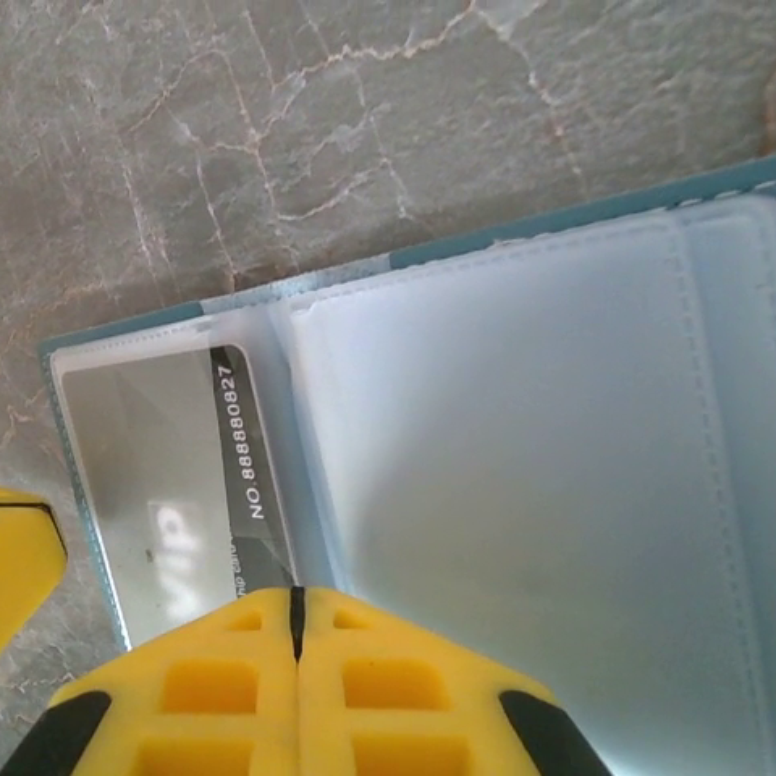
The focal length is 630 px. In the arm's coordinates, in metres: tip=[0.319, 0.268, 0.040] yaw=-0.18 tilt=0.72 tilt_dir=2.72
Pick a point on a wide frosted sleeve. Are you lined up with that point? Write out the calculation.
Wide frosted sleeve: at (540, 484)
Where the gripper would land if lowered straight down: (355, 582)
Offset right in the image ≈ 0.028 m
Offset up in the image ≈ 0.026 m
Image right, in the arm's axes = (cos(yaw), sin(yaw)) = (cos(-0.18), sin(-0.18)) = (0.984, -0.179)
Image up, in the arm's axes = (-sin(yaw), cos(yaw)) = (0.179, 0.984)
Move = offset right × image right + offset up × image up = 0.028 × (0.984, -0.179) + 0.026 × (0.179, 0.984) = (0.032, 0.021) m
New position = tip + move = (0.319, 0.268) + (0.032, 0.021) = (0.351, 0.289) m
Length of the move = √(0.032² + 0.021²) = 0.038 m
Lined up (within 0.02 m)? 0.038 ≥ 0.02, so no
